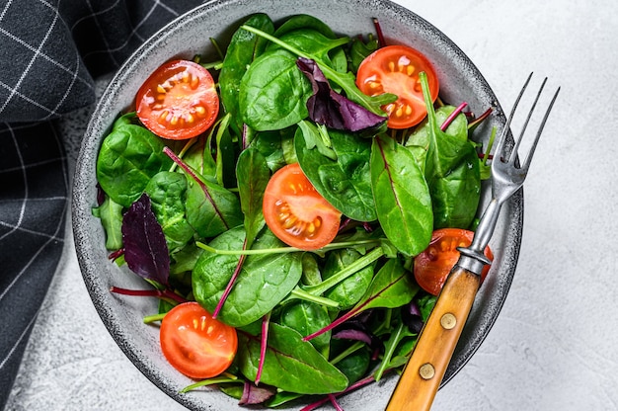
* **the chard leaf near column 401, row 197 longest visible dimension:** 1.9 inches
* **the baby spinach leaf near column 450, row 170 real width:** 0.8 inches
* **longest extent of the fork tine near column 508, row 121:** 1.4 inches
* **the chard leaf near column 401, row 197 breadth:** 0.9 inches
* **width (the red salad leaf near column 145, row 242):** 0.7 inches
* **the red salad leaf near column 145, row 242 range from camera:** 18.4 inches
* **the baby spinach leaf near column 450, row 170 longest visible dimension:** 2.5 inches
